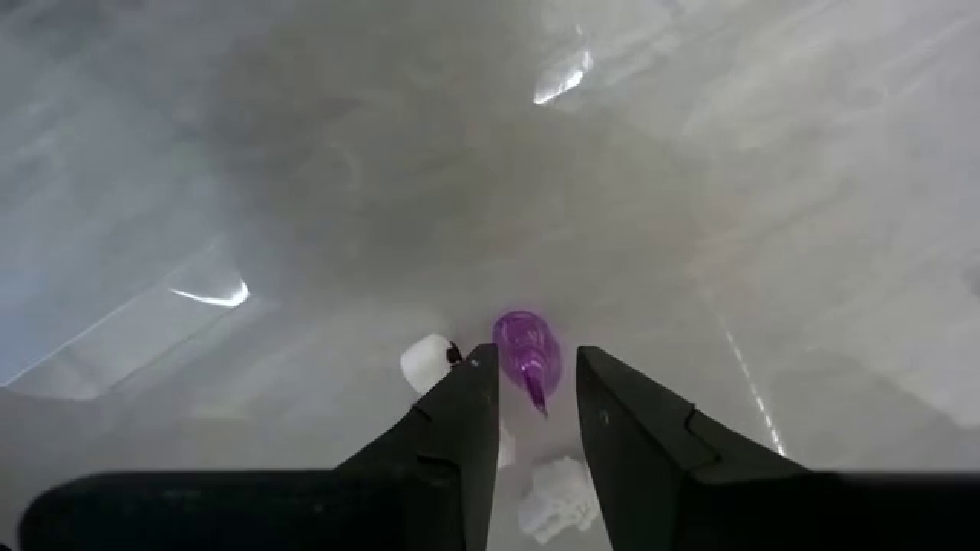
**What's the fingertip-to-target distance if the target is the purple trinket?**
Measured from the fingertips, the purple trinket is 1.2 cm away.

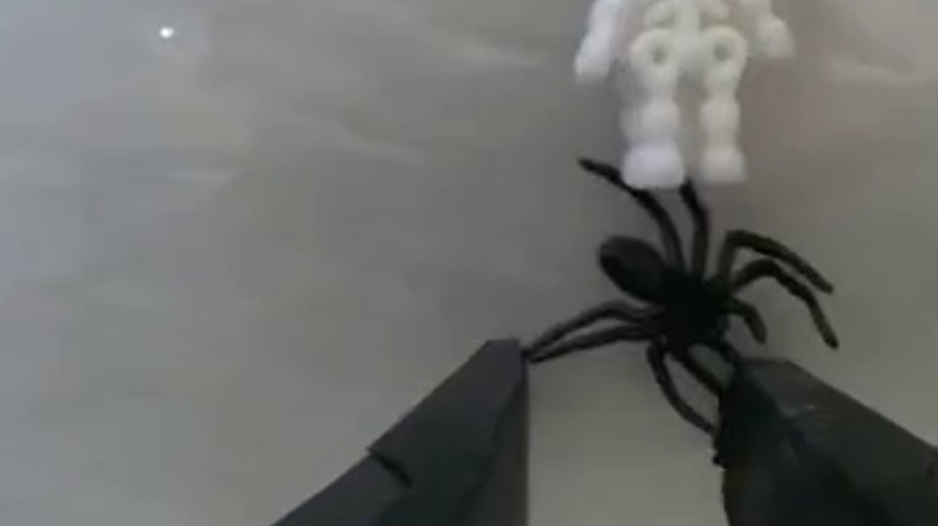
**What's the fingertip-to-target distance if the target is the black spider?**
Measured from the fingertips, the black spider is 2.2 cm away.

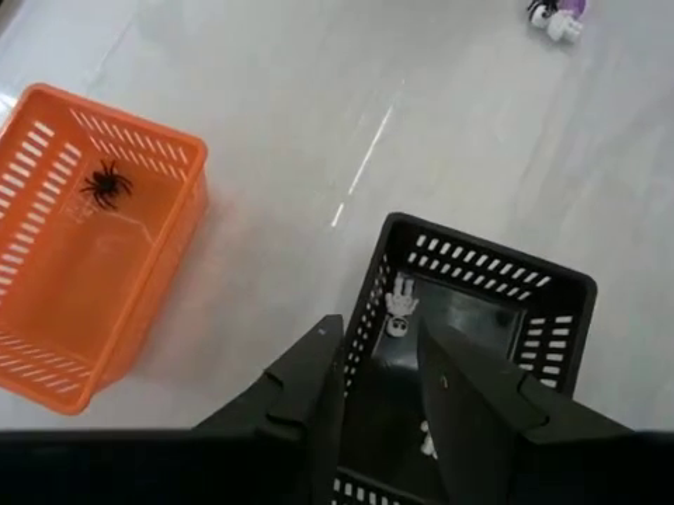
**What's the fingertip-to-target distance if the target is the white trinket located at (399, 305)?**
Measured from the fingertips, the white trinket located at (399, 305) is 16.0 cm away.

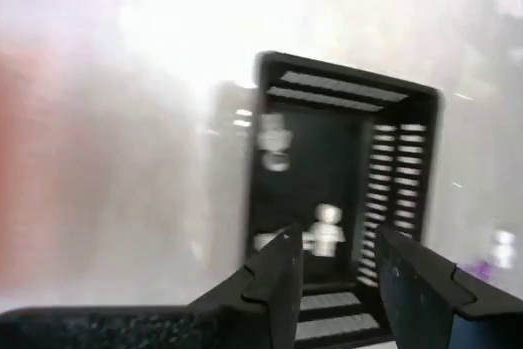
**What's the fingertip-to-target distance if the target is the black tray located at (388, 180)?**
Measured from the fingertips, the black tray located at (388, 180) is 12.0 cm away.

